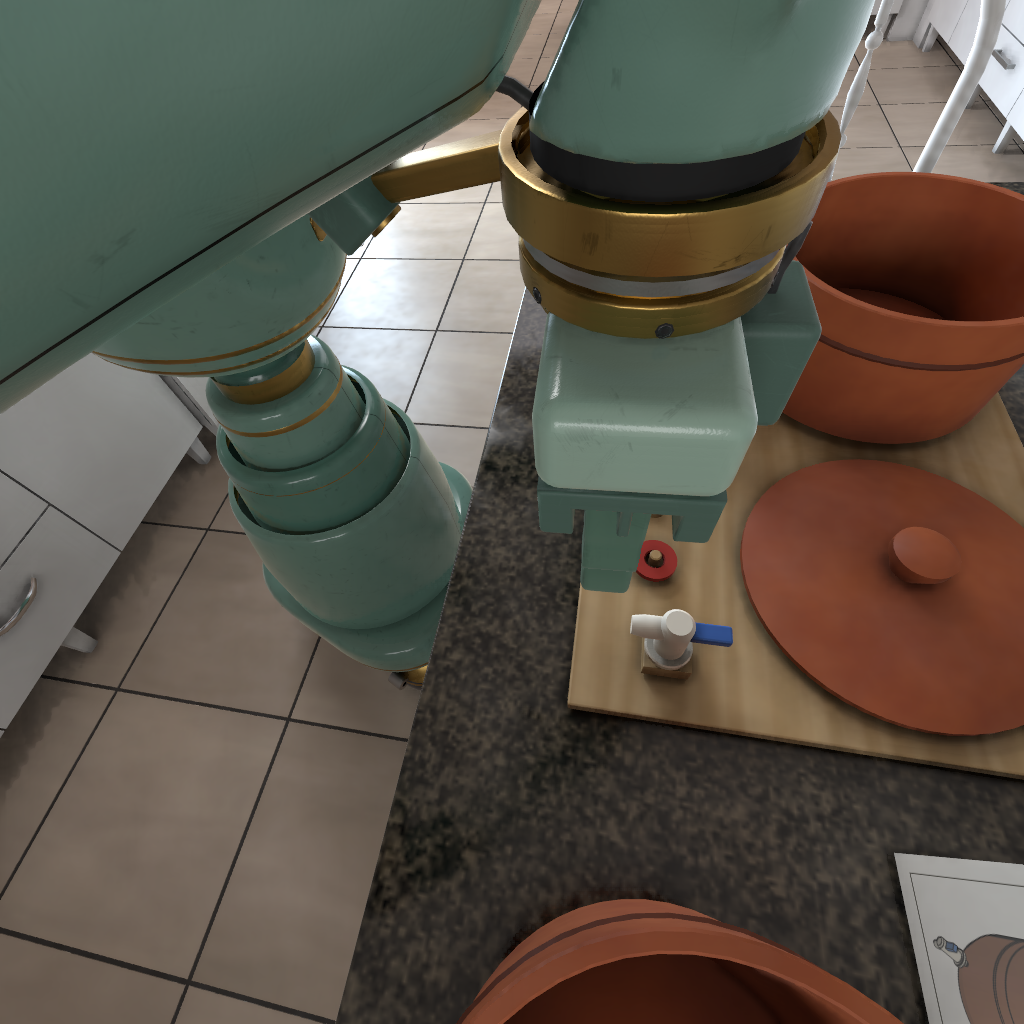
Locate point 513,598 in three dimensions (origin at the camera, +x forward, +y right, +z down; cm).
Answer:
(41.9, 0.1, 7.0)

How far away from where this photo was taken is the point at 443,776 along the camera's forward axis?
35.2 centimetres

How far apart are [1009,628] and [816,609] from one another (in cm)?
11.8

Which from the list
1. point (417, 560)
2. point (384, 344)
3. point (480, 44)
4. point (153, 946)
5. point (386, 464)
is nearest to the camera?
point (480, 44)

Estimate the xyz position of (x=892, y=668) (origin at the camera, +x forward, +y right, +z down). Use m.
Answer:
(0.334, 0.246, 0.101)

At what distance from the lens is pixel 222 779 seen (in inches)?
42.44

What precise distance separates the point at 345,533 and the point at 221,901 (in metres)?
0.785

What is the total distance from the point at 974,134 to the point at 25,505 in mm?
3606

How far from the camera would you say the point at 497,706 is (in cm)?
37.4

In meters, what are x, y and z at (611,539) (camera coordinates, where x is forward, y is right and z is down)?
(0.180, 0.035, 0.010)

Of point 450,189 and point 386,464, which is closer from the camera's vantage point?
point 450,189

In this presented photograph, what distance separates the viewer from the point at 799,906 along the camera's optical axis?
0.977 feet

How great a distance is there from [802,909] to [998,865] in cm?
10.0

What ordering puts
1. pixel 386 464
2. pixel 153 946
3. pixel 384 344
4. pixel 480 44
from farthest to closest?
pixel 384 344, pixel 153 946, pixel 386 464, pixel 480 44

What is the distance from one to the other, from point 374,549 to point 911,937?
68.9 centimetres

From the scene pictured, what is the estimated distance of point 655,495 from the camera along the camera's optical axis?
0.128 meters

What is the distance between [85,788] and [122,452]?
752mm

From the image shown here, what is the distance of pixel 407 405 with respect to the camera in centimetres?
163.9

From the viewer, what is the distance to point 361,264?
2113mm

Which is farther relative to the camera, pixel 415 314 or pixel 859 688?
pixel 415 314

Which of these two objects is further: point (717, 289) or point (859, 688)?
point (859, 688)

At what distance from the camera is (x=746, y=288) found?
0.111 m

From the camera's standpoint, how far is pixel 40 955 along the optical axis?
0.941 metres
